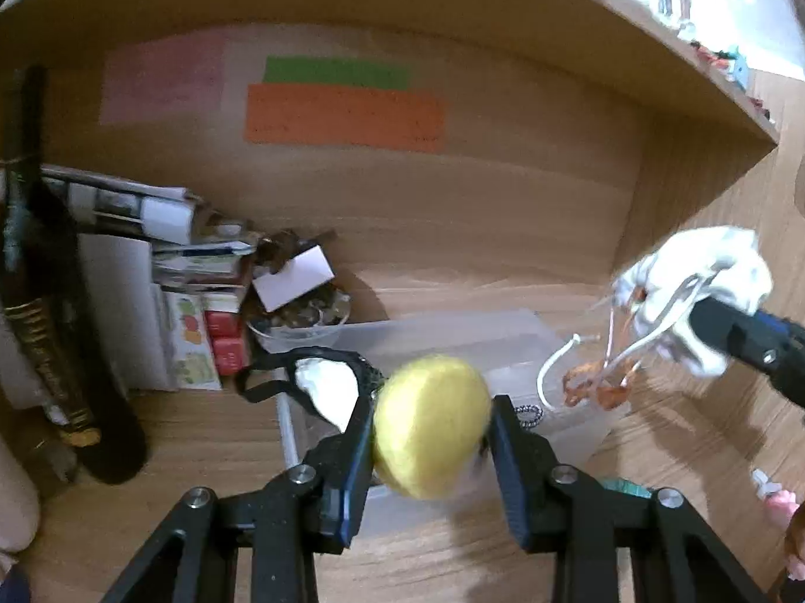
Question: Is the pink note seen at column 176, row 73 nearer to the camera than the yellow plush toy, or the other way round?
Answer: the yellow plush toy

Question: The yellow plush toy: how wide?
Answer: approximately 3.0 cm

